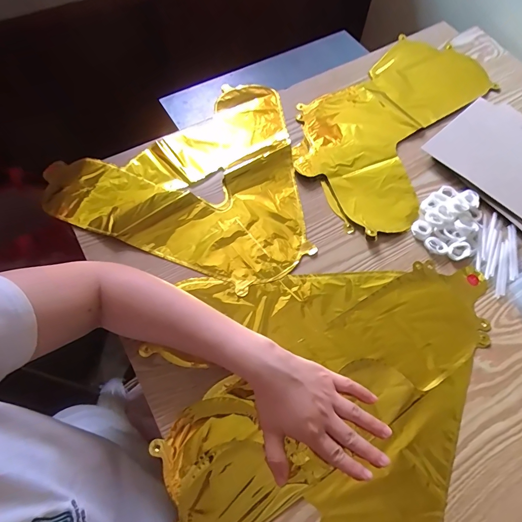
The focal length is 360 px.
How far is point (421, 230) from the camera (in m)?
0.470
